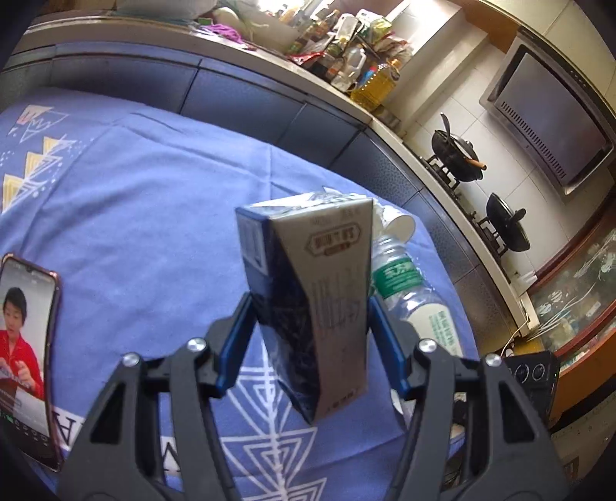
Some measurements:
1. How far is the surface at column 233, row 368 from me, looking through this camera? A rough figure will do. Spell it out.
Eight centimetres
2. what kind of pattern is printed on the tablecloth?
it has white line designs with nested triangles, plus some yellowish triangles near one corner.
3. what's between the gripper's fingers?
a blue and white carton
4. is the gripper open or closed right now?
partly closed, gripping something
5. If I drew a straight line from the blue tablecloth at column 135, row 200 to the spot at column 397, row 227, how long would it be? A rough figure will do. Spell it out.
Thirty-nine centimetres
